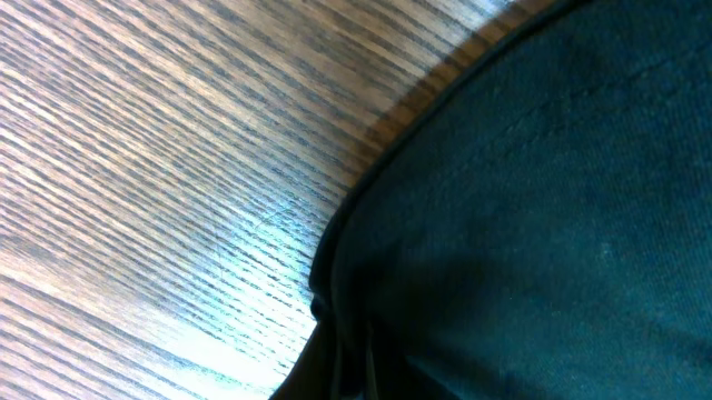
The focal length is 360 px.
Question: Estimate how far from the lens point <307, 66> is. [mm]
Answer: 78 mm

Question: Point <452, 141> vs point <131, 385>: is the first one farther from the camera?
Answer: Nope

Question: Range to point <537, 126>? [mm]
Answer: 77 mm

